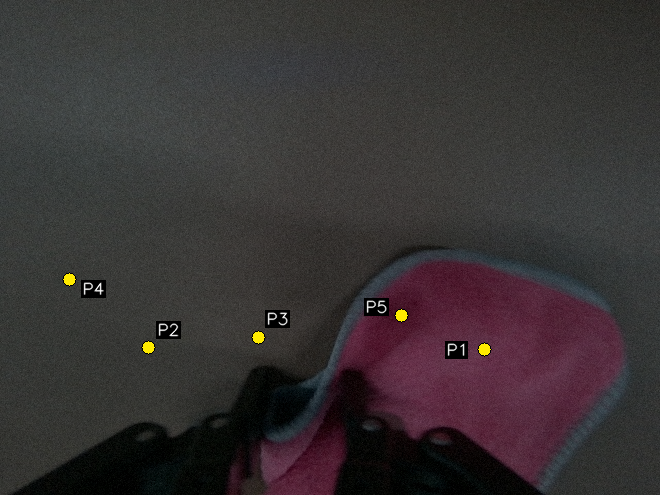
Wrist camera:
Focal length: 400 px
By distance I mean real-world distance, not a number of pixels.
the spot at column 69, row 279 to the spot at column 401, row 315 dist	12.5cm
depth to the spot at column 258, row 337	15.5cm
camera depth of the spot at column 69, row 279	15.0cm
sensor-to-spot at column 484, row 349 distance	14.0cm
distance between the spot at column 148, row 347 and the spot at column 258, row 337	4.3cm
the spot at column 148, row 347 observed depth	15.4cm
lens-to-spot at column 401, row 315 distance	13.9cm
